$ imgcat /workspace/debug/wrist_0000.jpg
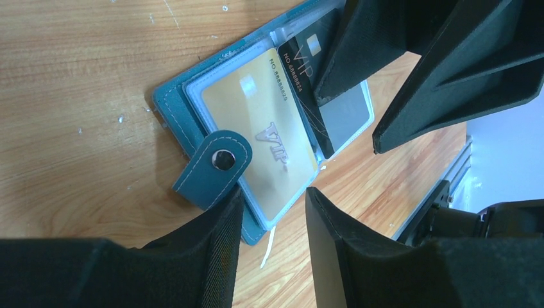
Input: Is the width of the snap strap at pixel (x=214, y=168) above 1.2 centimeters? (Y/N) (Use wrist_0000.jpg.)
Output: Y
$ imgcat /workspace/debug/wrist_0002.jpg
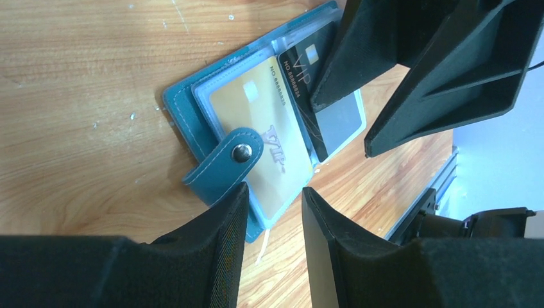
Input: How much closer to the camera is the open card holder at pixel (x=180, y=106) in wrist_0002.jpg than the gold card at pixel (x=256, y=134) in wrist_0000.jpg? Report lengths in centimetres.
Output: 2
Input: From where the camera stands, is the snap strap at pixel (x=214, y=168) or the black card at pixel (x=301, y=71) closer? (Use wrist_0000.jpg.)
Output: snap strap
